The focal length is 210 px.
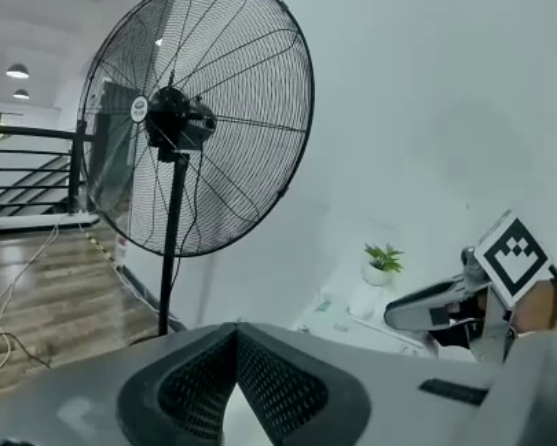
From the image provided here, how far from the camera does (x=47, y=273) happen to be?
2.804 ft

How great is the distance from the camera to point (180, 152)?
0.506 m

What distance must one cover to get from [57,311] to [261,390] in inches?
54.19

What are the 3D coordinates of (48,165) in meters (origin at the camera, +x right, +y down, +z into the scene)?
(-3.224, -0.861, 1.796)

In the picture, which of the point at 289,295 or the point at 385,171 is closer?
the point at 385,171

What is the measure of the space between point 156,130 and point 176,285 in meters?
0.784

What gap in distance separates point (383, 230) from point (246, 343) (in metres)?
0.537

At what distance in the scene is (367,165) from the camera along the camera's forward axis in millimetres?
549

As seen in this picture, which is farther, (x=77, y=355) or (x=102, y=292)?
(x=102, y=292)

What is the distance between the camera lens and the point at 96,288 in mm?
993

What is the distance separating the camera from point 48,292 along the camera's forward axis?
2.431ft

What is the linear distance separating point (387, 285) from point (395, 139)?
37.4 cm

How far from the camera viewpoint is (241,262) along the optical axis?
750mm

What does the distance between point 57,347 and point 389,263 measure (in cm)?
134.0

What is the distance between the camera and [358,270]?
54.1cm

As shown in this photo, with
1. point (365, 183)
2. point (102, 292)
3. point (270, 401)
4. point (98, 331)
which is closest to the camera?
point (270, 401)

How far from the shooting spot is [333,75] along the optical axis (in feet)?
1.836

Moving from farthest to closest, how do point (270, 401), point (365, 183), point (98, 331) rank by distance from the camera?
point (98, 331) → point (365, 183) → point (270, 401)

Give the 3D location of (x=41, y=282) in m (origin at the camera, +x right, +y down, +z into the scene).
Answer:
(-1.468, 0.400, 0.762)

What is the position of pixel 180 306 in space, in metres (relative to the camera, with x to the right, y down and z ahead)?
(-0.485, 0.435, 0.939)

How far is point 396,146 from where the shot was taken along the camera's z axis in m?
0.513

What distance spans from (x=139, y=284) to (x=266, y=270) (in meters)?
0.991

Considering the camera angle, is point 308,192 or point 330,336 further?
point 308,192
